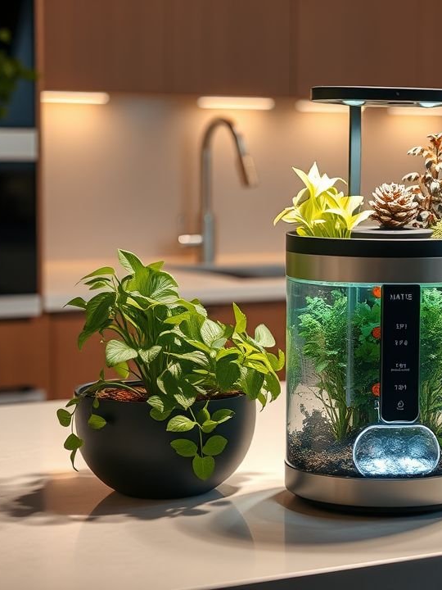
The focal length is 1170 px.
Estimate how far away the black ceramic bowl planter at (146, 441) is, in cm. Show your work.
Edges: (70, 427), (255, 425)
True size ≈ 19.1 cm
Size in the image = √((255 - 70)² + (427 - 425)²) = 185 px
Distance = focal length × true size / size in the image = 1170 × 19.1 / 185 = 120.8 cm
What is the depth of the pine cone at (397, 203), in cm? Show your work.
Edges: (369, 205), (419, 206)
True size ≈ 5.3 cm
Size in the image = √((419 - 369)² + (206 - 205)²) = 50 px
Distance = focal length × true size / size in the image = 1170 × 5.3 / 50 = 124.0 cm
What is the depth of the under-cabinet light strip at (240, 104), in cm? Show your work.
Edges: (196, 102), (274, 104)
True size ≈ 26.1 cm
Size in the image = √((274 - 196)² + (104 - 102)²) = 78 px
Distance = focal length × true size / size in the image = 1170 × 26.1 / 78 = 391.5 cm
